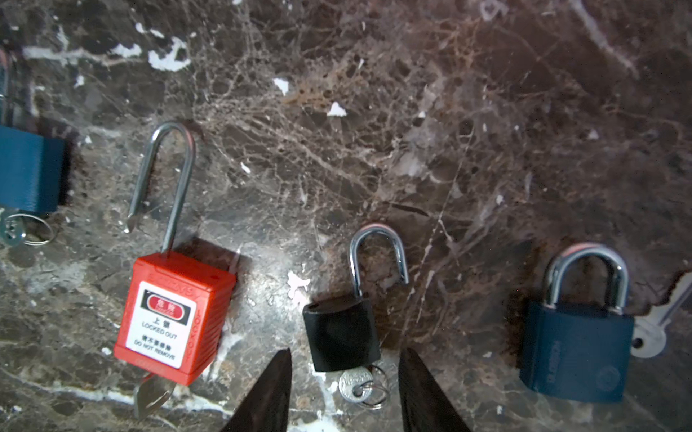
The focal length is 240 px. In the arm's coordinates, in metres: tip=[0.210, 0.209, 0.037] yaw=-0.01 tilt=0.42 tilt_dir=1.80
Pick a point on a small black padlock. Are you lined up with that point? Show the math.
Small black padlock: at (341, 333)
Going straight down, the gripper lands at: (343, 343)
Error right in the picture ~ -0.001 m
Error up in the picture ~ 0.004 m
Picture right, in the arm's axes = (cos(yaw), sin(yaw)) = (cos(-0.01), sin(-0.01)) = (1.000, -0.010)
Picture up, in the arm's axes = (-sin(yaw), cos(yaw)) = (0.010, 1.000)
Move = error right * picture right + error up * picture up = -0.001 * (1.000, -0.010) + 0.004 * (0.010, 1.000) = (-0.001, 0.004) m
New position = tip + move = (0.210, 0.209) + (-0.001, 0.004) = (0.209, 0.213) m
Distance to move = sqrt((-0.001)**2 + 0.004**2) = 0.004 m
Lined up (within 0.02 m)? 0.004 < 0.02, so yes
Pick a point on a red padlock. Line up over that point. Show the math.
Red padlock: at (174, 318)
Going straight down, the gripper lands at: (343, 343)
Error right in the picture ~ -0.073 m
Error up in the picture ~ 0.012 m
Picture right, in the arm's axes = (cos(yaw), sin(yaw)) = (cos(-0.01), sin(-0.01)) = (1.000, -0.010)
Picture up, in the arm's axes = (-sin(yaw), cos(yaw)) = (0.010, 1.000)
Move = error right * picture right + error up * picture up = -0.073 * (1.000, -0.010) + 0.012 * (0.010, 1.000) = (-0.073, 0.013) m
New position = tip + move = (0.210, 0.209) + (-0.073, 0.013) = (0.137, 0.222) m
Distance to move = sqrt((-0.073)**2 + 0.013**2) = 0.074 m
Lined up to begin with (within 0.02 m)? 0.074 >= 0.02, so no
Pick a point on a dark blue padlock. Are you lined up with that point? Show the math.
Dark blue padlock: at (577, 351)
Going straight down, the gripper lands at: (343, 343)
Error right in the picture ~ 0.096 m
Error up in the picture ~ 0.001 m
Picture right, in the arm's axes = (cos(yaw), sin(yaw)) = (cos(-0.01), sin(-0.01)) = (1.000, -0.010)
Picture up, in the arm's axes = (-sin(yaw), cos(yaw)) = (0.010, 1.000)
Move = error right * picture right + error up * picture up = 0.096 * (1.000, -0.010) + 0.001 * (0.010, 1.000) = (0.096, 0.000) m
New position = tip + move = (0.210, 0.209) + (0.096, 0.000) = (0.306, 0.209) m
Distance to move = sqrt(0.096**2 + 0.000**2) = 0.096 m
Lined up (within 0.02 m)? 0.096 >= 0.02, so no
